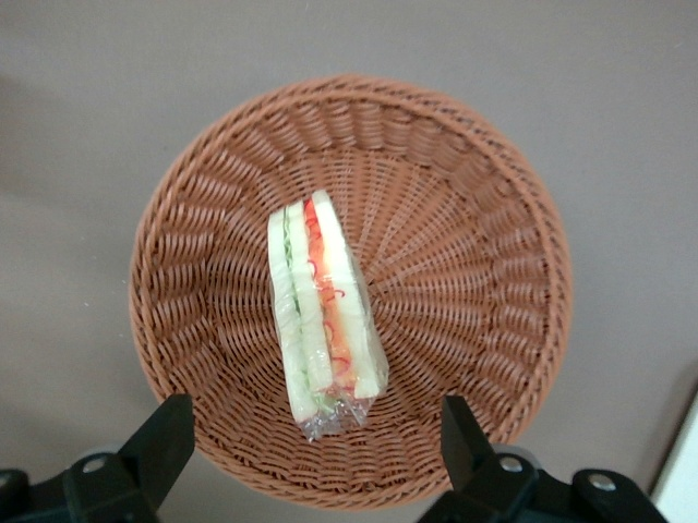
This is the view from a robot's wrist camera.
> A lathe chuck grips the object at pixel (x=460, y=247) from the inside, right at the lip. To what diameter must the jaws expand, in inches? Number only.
10.8
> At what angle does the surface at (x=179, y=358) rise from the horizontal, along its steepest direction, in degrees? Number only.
60
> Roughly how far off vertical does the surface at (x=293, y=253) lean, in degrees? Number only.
58
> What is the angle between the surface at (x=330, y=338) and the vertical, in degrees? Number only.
74
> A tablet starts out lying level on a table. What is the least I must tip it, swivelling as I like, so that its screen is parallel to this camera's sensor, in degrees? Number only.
6
